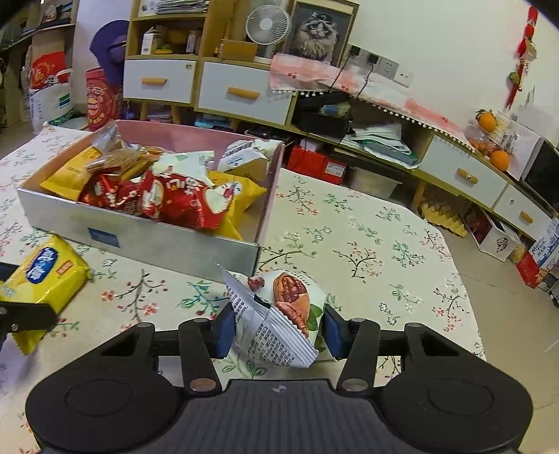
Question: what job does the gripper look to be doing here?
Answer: picking up or placing a snack packet

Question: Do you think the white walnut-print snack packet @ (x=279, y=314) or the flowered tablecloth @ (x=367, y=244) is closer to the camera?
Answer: The white walnut-print snack packet

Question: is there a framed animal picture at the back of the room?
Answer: yes, a framed picture of an animal stands on top of the furniture at the back.

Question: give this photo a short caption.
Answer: black gripper at a table of wrapped snacks

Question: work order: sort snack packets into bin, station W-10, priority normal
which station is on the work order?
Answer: the work order lists station W-10.

